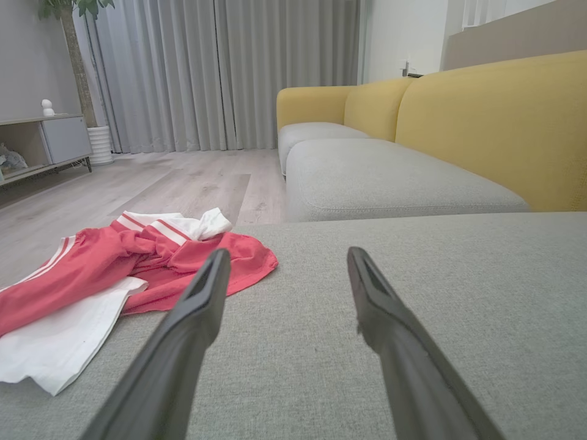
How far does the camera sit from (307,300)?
28.1 centimetres

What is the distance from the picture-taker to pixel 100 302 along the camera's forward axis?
26.1 cm

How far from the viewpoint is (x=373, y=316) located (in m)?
0.079

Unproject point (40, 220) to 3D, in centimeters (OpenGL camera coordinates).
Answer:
(-137.8, 0.0, -156.4)

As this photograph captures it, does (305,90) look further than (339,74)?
No

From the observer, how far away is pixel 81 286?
0.849 feet

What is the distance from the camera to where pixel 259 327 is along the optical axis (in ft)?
0.823

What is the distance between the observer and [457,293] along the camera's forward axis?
28.5 cm

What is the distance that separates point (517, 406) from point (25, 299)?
1.255 ft

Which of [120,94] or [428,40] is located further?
[120,94]

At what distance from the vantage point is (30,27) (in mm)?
2377

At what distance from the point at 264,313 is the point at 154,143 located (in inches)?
152.26

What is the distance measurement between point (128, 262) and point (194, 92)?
3635mm

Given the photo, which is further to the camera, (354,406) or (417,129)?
(417,129)

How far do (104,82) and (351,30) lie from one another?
2841mm

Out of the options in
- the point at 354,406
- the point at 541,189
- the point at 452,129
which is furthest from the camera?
the point at 452,129

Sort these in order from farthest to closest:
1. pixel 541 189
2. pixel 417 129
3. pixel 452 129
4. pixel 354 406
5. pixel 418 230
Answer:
pixel 417 129, pixel 452 129, pixel 541 189, pixel 418 230, pixel 354 406

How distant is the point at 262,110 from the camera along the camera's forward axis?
359.0cm

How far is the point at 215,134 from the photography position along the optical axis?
142.91 inches

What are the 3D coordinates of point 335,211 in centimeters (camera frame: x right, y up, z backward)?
(9.6, 2.0, -68.1)

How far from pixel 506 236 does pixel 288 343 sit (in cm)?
34.5

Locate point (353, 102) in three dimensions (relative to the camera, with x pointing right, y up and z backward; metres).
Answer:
(0.490, 0.951, -2.474)

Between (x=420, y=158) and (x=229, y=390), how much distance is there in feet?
3.548
